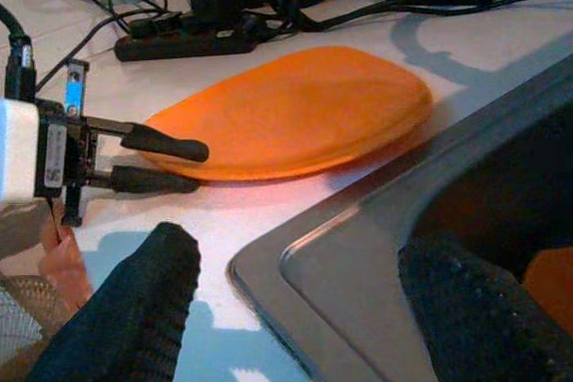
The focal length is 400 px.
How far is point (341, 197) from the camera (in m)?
0.242
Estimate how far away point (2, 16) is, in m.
0.207
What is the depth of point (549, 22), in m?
0.383
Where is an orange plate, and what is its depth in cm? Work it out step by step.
Location: (314, 109)
Opposite edges: (150, 159), (417, 78)
Span in pixels = √((417 − 150)² + (159 − 78)²) = 279 px
True span ≈ 21.9 cm
Depth = focal length × true span / span in pixels = 400 × 21.9 / 279 = 31.4 cm
